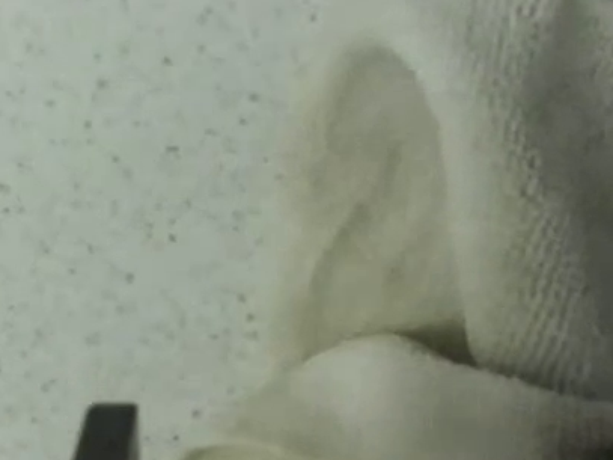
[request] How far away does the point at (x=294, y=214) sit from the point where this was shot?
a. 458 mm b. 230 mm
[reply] b.
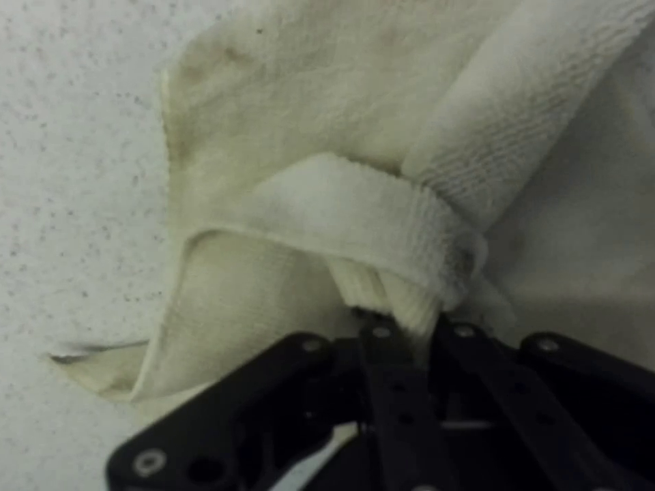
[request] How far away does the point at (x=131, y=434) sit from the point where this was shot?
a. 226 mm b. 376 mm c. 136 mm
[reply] a.
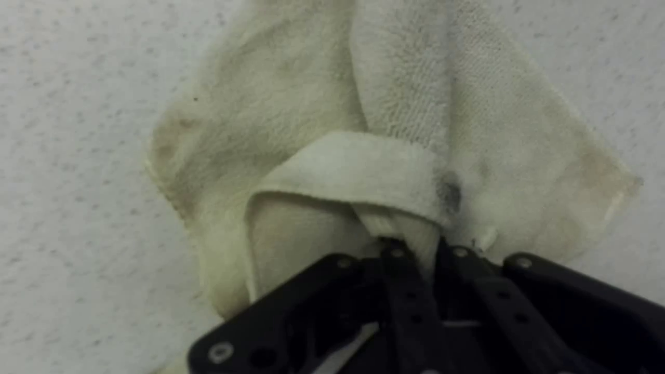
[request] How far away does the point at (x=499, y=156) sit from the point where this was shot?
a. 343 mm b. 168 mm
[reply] b.
